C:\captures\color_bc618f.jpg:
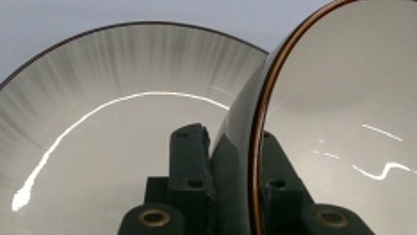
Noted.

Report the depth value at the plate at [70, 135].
16.9 cm
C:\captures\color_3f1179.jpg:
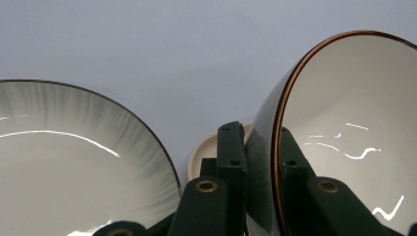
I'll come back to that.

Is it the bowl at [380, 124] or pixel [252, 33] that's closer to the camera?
the bowl at [380, 124]
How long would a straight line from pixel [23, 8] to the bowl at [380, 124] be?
29.2 cm
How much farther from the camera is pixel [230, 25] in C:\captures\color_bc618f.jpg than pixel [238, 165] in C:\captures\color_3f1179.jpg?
17.9 cm
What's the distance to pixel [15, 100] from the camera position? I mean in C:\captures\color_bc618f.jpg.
14.9 cm
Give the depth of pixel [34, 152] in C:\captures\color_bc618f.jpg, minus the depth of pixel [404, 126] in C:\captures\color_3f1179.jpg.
4.6 cm
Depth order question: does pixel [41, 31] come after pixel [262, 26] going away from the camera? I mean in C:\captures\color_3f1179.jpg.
no
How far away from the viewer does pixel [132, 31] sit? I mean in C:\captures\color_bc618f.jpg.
18.1 cm
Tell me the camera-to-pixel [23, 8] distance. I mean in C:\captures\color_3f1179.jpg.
24.7 cm
